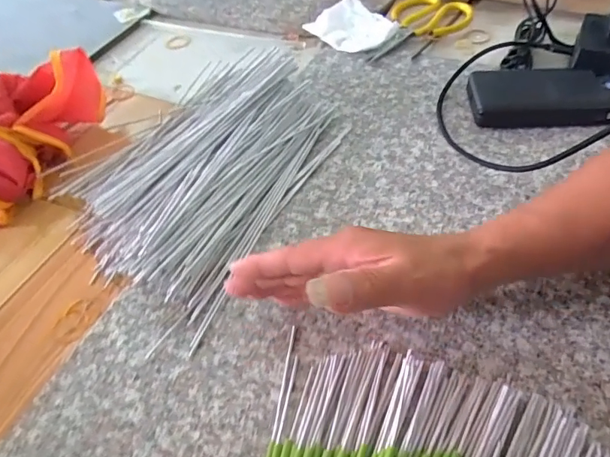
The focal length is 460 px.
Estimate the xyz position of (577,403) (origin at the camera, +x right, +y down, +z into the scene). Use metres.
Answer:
(0.181, 0.116, 0.295)

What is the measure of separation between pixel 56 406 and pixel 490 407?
0.297m

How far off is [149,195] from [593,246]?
1.172ft

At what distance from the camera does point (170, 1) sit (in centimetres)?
73.4

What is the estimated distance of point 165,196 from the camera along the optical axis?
420 mm

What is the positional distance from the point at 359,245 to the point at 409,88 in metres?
0.314

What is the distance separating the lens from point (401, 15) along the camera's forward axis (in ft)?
2.058

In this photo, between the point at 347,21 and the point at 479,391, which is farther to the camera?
the point at 347,21

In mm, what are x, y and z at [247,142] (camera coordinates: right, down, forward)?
(-55, -83, 452)

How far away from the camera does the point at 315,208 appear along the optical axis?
16.85 inches

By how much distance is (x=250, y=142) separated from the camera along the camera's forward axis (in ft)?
1.481

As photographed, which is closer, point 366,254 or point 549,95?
point 366,254

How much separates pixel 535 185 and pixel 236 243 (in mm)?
278

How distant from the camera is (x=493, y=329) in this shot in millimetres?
334

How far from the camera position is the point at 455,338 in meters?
0.334

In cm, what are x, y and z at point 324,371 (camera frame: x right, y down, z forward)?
(1.4, 10.1, 32.6)

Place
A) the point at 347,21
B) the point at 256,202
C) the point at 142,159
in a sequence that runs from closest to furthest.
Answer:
the point at 256,202 < the point at 142,159 < the point at 347,21

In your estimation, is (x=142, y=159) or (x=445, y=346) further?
(x=142, y=159)

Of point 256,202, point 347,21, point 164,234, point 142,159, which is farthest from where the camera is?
point 347,21

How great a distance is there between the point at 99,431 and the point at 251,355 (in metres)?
0.110

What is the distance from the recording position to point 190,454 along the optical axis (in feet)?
1.012

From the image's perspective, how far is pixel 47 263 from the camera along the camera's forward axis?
438mm

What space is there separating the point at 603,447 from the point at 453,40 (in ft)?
1.620
